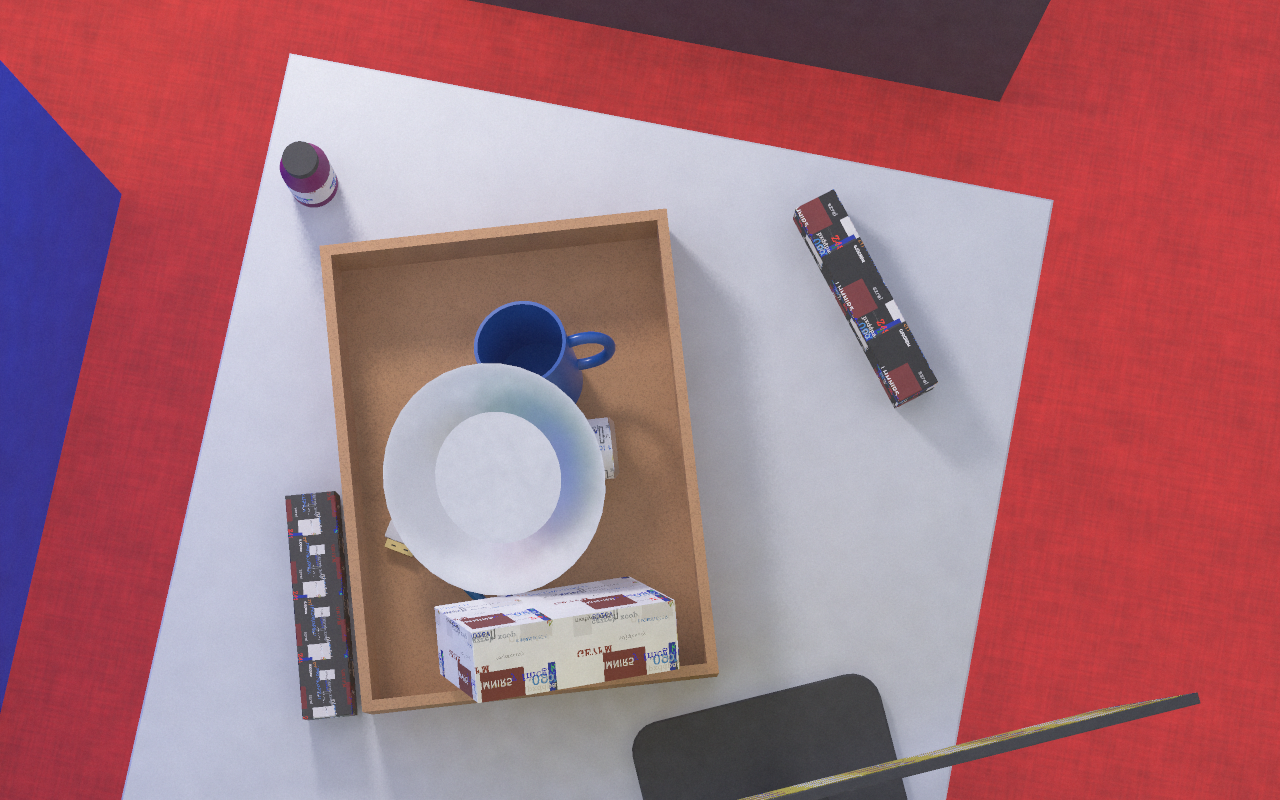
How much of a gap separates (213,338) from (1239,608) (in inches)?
51.08

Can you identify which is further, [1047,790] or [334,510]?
[1047,790]

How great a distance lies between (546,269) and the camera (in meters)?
2.282

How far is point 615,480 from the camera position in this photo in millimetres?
2254

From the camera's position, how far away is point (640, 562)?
2244 mm

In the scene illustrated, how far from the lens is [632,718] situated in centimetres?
222.7

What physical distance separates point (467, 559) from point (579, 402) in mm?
179

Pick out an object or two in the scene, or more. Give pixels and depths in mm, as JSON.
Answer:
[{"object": "mug", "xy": [538, 345], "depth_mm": 2266}, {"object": "bottle", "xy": [308, 174], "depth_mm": 2205}]

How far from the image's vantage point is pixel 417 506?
219.7 cm

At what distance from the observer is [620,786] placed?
7.278 ft

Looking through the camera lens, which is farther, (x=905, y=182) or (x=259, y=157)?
(x=259, y=157)

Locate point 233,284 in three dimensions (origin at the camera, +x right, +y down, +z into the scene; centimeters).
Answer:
(-50.4, -14.3, 319.4)

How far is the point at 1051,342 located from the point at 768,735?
1101mm

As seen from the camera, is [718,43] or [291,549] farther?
[718,43]

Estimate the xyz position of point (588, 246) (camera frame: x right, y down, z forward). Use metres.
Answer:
(-0.046, -0.136, 2.285)

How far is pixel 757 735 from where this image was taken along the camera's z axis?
2214mm

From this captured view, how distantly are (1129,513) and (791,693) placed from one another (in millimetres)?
1043

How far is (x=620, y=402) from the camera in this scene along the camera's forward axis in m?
2.265
